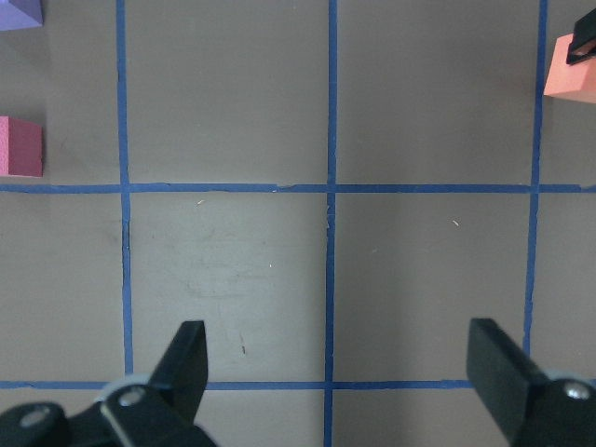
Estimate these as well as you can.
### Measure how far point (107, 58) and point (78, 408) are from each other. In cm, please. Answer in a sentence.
The straight-line distance between point (107, 58) and point (78, 408) is 42 centimeters.

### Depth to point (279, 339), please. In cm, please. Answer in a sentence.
Looking through the camera, point (279, 339) is about 52 centimeters away.

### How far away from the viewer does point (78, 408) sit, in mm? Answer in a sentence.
Point (78, 408) lies at roughly 525 millimeters from the camera.

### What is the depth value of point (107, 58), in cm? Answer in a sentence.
The z-distance from the camera to point (107, 58) is 49 centimeters.

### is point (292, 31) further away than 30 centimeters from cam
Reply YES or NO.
YES

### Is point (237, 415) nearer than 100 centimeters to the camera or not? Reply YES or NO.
YES

